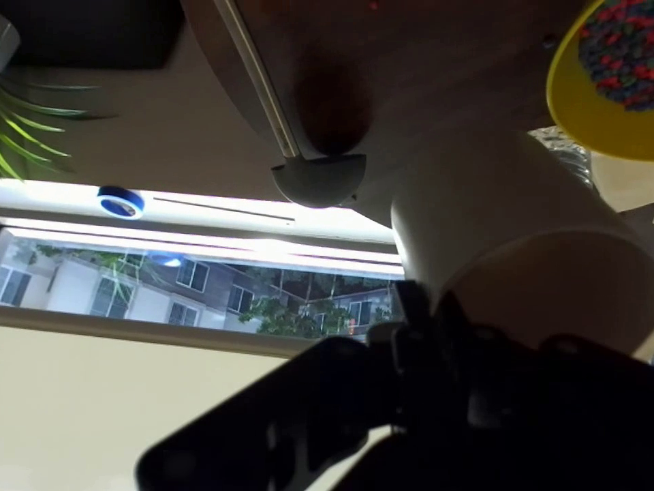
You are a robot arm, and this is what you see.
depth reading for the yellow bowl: 34.1 cm
